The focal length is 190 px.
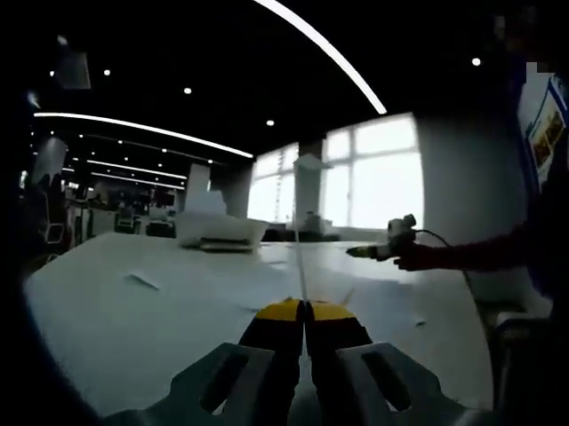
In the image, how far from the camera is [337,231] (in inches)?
115.23

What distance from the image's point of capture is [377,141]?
260.6 centimetres

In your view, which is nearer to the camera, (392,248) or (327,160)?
(392,248)

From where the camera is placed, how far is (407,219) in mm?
432

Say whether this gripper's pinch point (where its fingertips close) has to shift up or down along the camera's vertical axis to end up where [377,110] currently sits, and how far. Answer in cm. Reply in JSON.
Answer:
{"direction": "up", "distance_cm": 151.1}

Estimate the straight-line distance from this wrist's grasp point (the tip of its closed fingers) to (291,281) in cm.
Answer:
29.8

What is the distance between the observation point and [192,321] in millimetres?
166

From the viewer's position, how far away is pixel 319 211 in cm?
321.6

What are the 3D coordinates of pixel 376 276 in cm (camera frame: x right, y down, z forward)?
(21.9, 18.1, 48.9)

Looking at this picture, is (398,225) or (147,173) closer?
(398,225)

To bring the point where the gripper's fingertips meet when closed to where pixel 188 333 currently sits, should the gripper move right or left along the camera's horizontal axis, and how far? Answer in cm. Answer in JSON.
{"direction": "left", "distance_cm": 11.5}

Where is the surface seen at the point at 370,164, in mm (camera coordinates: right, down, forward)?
(1069, -751, 2669)

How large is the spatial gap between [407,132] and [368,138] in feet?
2.21

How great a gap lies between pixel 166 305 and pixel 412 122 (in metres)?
3.10

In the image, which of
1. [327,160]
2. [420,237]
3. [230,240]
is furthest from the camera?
[327,160]

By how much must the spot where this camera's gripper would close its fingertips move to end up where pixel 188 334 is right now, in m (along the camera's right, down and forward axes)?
(-0.113, 0.075, 0.015)

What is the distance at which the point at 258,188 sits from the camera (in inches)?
183.23

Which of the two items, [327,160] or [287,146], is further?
[287,146]

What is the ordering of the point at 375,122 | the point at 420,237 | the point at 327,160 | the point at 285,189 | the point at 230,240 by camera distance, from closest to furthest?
the point at 230,240 < the point at 420,237 < the point at 375,122 < the point at 327,160 < the point at 285,189

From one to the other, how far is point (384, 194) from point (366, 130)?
1.16 meters

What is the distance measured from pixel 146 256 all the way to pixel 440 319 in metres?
0.65

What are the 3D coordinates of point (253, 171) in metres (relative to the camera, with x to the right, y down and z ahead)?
(-1.270, -1.147, 4.938)

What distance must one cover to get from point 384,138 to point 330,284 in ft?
9.12

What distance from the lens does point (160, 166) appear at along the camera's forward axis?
15.376 ft

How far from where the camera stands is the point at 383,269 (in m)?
0.59

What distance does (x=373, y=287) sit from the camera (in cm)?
38.4

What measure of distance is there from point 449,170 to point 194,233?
2.68 metres
